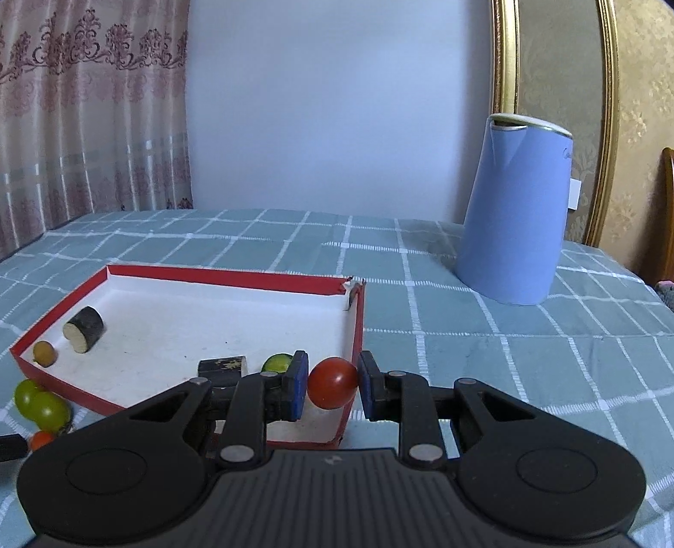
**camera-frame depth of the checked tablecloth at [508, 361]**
26.3 cm

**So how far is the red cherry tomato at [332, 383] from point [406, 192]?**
97.7 cm

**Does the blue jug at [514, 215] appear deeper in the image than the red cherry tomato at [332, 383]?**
Yes

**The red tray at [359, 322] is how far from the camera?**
26.5 cm

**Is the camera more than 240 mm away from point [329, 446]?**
No

